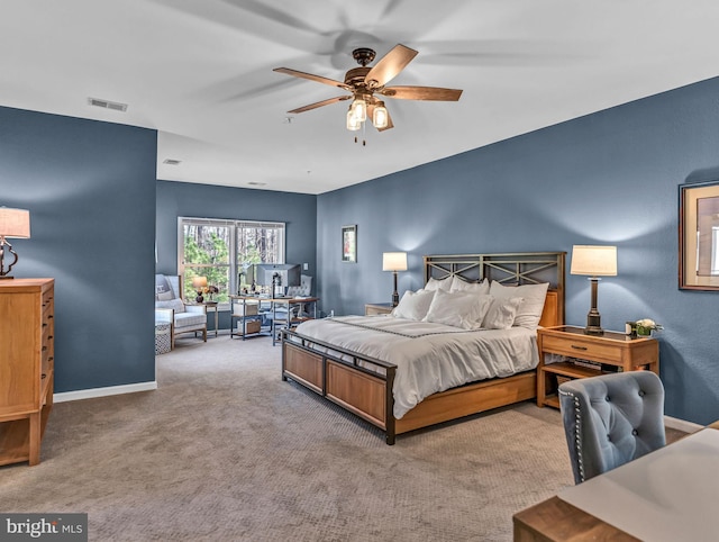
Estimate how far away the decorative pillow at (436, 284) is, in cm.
552.3
